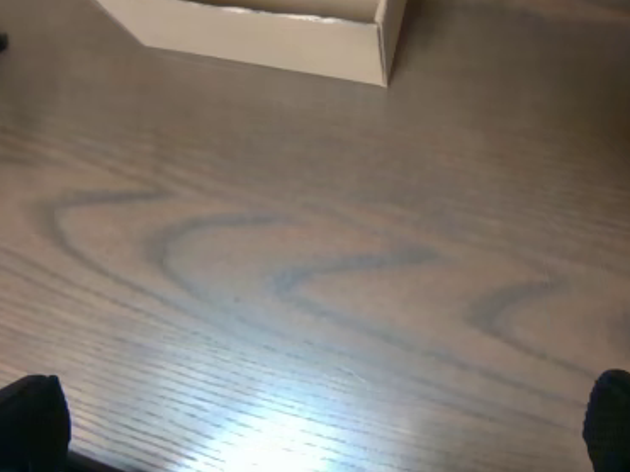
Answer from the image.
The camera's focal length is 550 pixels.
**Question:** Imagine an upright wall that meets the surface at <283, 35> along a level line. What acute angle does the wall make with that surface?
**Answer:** 3°

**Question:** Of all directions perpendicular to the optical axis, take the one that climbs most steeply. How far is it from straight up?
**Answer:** 80°

